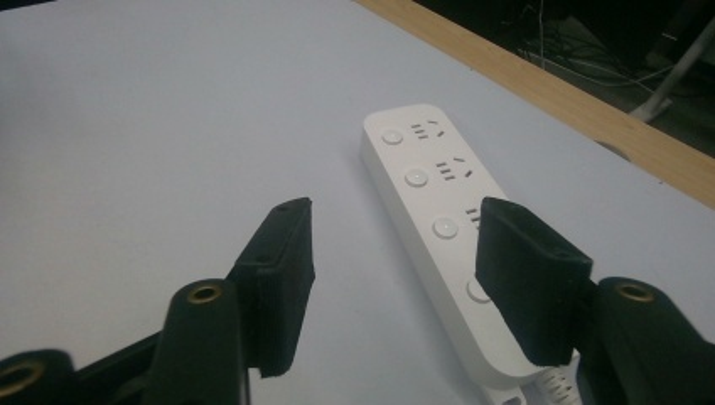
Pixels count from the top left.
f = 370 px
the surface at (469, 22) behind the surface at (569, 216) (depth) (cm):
133.5
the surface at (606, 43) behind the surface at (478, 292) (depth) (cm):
131.5
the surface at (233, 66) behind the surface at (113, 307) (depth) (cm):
15.7
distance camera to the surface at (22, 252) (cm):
23.5
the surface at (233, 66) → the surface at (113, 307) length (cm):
25.5
